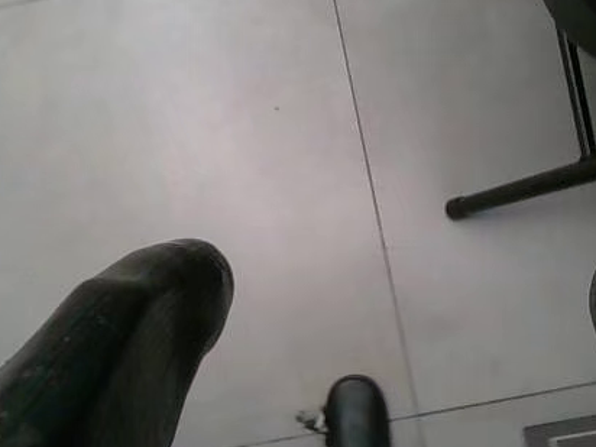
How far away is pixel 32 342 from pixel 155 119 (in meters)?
0.659

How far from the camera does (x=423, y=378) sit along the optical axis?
0.640m

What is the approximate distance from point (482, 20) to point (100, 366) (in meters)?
0.688

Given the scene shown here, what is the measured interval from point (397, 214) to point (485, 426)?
25.4 centimetres

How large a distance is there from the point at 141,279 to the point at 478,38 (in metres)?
0.662

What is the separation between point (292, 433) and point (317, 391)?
0.054 metres

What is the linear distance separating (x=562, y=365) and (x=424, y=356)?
0.151 meters

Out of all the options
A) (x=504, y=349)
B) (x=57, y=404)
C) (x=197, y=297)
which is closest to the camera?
(x=57, y=404)

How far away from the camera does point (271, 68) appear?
69.1 cm

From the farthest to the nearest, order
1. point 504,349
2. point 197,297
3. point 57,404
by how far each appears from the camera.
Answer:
1. point 504,349
2. point 197,297
3. point 57,404

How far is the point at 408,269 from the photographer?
2.138 feet

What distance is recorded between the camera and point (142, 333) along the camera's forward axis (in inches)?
2.90

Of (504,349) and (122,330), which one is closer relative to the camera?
(122,330)

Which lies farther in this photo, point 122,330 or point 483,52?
point 483,52

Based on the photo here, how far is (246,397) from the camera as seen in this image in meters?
0.663

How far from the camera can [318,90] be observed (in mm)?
681

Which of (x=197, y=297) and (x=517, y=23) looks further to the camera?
(x=517, y=23)

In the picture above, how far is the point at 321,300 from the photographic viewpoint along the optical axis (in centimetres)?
65.9

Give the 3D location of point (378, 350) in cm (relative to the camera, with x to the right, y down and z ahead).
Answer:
(9.0, 14.2, 64.8)

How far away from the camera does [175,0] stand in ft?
2.354

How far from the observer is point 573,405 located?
61.4 centimetres

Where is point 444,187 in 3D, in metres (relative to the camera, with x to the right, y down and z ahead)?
(0.166, -0.041, 0.653)

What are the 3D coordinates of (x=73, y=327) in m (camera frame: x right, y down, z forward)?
(-0.026, 0.012, 0.070)
